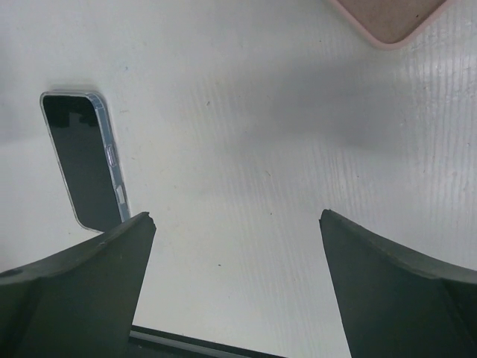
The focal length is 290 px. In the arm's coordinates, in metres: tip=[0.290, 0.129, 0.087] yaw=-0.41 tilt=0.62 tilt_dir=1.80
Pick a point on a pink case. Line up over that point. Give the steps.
Pink case: pixel (390, 22)
Going straight down, the gripper lands at: (280, 167)
Offset right in the image ≈ 0.059 m
Offset up in the image ≈ 0.093 m
Image right, in the arm's axes = (cos(yaw), sin(yaw)) = (cos(-0.41), sin(-0.41)) = (0.917, -0.399)
Image up, in the arm's axes = (-sin(yaw), cos(yaw)) = (0.399, 0.917)
Move = offset right × image right + offset up × image up = 0.059 × (0.917, -0.399) + 0.093 × (0.399, 0.917) = (0.091, 0.062) m
Target = tip + move = (0.290, 0.129) + (0.091, 0.062) = (0.381, 0.191) m
Distance to move = √(0.091² + 0.062²) = 0.110 m
Lined up before moving (within 0.02 m)? 0.110 ≥ 0.02, so no
